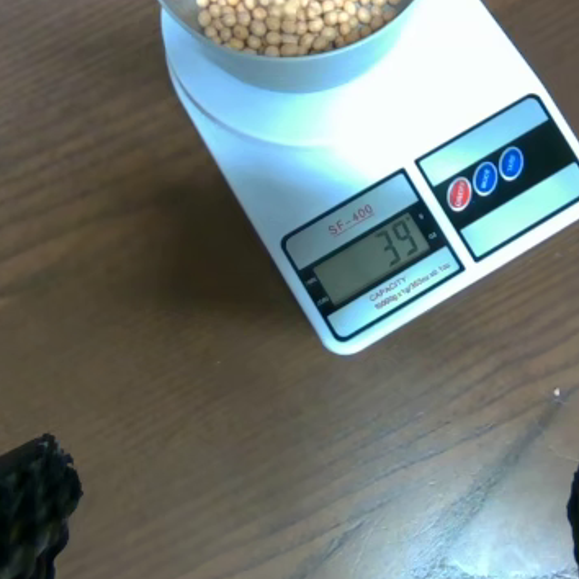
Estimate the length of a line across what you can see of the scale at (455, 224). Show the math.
Physical size ≈ 14.9 cm
Edge pixels: (238, 196), (504, 36)
Apparent size = √((504 − 238)² + (196 − 36)²) = 310 px
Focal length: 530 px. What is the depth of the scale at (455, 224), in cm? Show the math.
Distance from the camera = focal length × physical size ÷ apparent size = 530 × 14.9 ÷ 310 = 25.5 cm
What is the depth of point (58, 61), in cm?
28.9
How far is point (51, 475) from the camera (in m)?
0.094
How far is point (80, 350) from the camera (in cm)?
26.1
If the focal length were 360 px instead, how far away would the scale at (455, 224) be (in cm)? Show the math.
Distance from the camera = focal length × physical size ÷ apparent size = 360 × 14.9 ÷ 310 = 17.3 cm
